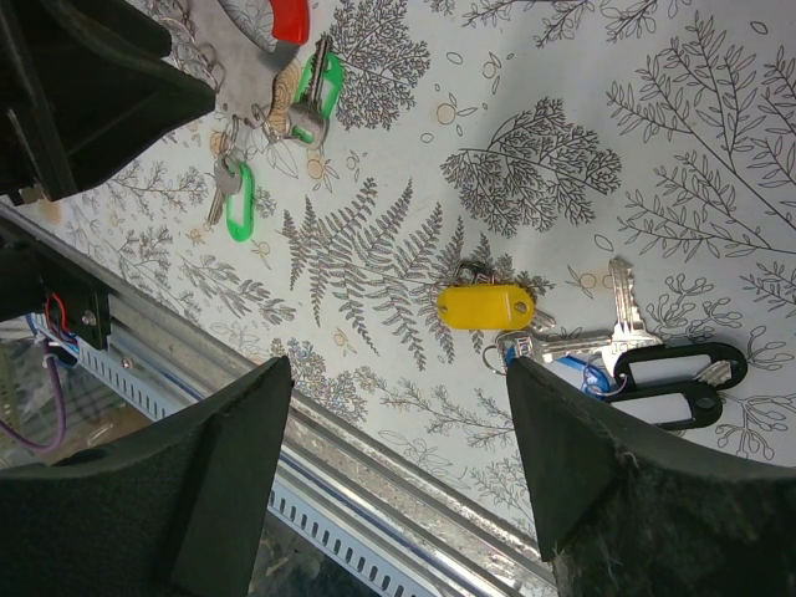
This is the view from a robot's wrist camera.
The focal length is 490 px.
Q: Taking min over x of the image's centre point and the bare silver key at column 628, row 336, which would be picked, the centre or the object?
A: the centre
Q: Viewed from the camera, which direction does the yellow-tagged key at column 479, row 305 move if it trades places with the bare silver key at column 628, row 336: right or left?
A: right
